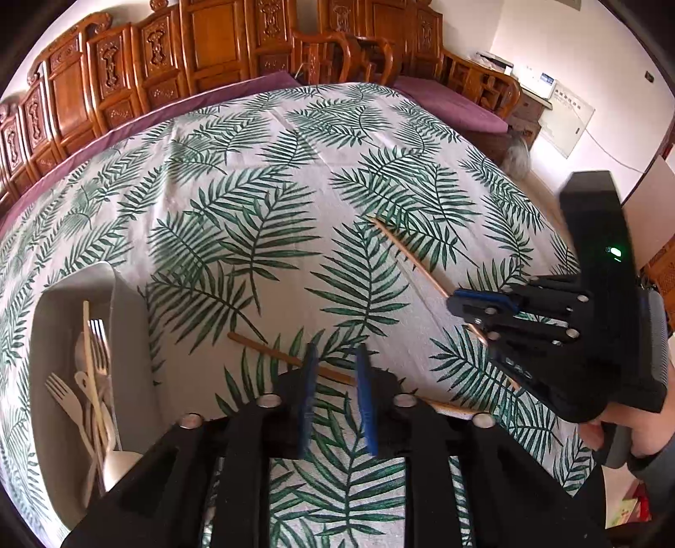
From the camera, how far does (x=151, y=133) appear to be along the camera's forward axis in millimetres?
335

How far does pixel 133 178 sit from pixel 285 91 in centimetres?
34.6

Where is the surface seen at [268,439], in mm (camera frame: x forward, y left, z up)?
(68, 21, -47)

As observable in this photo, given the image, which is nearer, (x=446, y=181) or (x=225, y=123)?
(x=446, y=181)

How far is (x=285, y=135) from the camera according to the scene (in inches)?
12.56

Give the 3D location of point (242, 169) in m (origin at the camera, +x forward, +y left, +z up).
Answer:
(0.272, 0.112, 0.140)

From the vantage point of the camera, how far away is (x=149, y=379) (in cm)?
14.7

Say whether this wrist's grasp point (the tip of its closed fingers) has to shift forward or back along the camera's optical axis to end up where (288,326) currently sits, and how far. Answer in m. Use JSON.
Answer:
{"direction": "forward", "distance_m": 0.055}

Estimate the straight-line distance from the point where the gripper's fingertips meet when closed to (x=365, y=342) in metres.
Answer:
0.058

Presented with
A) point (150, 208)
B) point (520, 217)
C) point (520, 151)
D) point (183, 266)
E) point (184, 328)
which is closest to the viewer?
point (184, 328)

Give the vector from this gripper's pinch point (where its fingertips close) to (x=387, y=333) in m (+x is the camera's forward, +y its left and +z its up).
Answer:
(0.059, -0.038, 0.000)

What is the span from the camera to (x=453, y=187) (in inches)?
11.50

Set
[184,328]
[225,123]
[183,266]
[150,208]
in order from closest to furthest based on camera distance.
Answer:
[184,328], [183,266], [150,208], [225,123]

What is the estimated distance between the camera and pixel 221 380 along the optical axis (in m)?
0.161

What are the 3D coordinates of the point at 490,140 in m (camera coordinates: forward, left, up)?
(0.806, -0.633, 0.607)

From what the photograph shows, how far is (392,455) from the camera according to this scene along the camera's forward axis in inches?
2.65

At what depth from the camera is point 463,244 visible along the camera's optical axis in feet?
0.797

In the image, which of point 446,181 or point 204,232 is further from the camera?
point 446,181

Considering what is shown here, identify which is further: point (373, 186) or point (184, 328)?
point (373, 186)

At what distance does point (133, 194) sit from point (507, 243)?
18.58 inches

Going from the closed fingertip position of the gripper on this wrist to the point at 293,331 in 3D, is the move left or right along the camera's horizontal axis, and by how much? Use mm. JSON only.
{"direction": "left", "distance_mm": 31}

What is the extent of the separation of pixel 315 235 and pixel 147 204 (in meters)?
0.217

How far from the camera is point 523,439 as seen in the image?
147 millimetres

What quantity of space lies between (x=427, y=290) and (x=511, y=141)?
1574 mm

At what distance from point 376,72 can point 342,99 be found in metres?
0.386

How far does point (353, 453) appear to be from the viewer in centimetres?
14.4

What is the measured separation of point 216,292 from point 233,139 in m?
0.255
